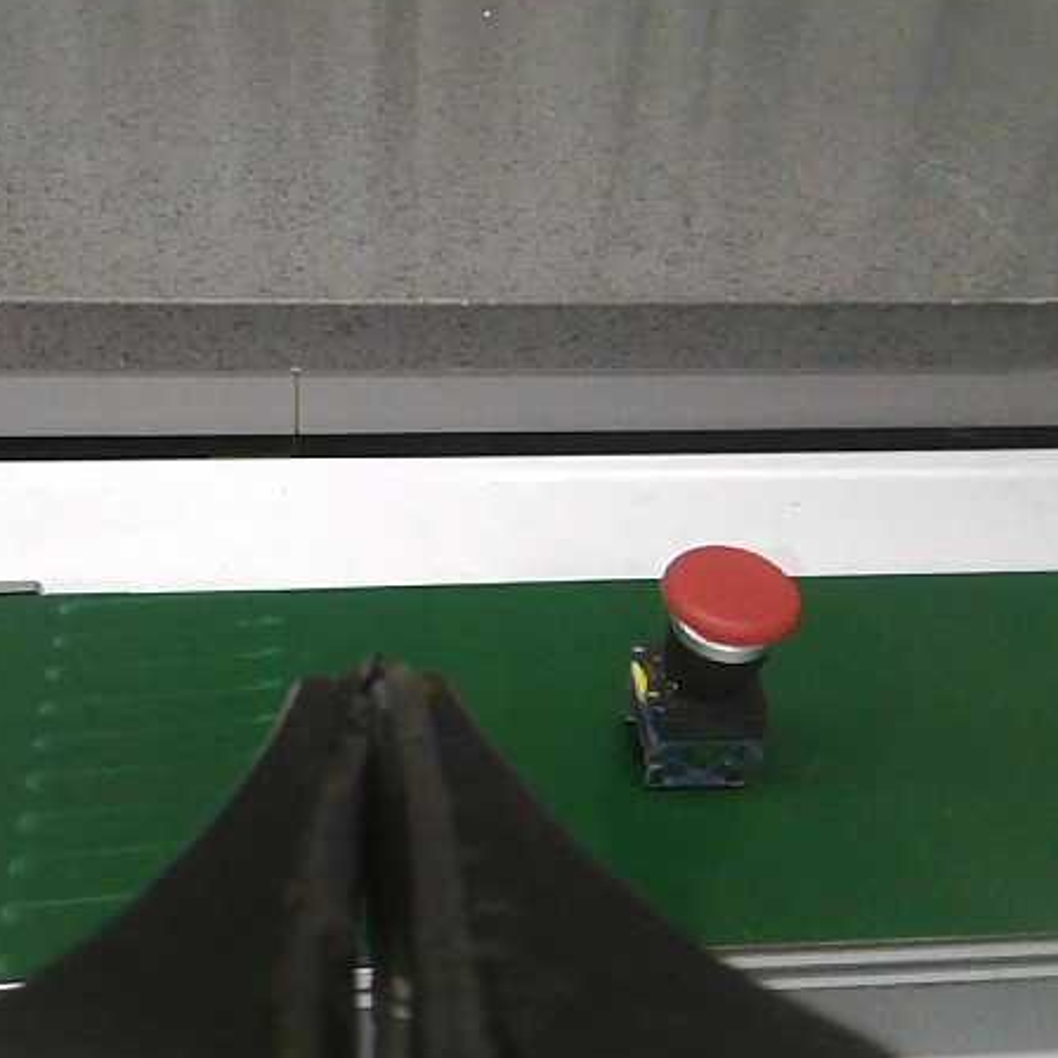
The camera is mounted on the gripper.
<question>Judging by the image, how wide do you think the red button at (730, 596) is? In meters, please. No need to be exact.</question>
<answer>0.04 meters</answer>
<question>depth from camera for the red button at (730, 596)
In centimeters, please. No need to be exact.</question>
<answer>34 centimeters</answer>
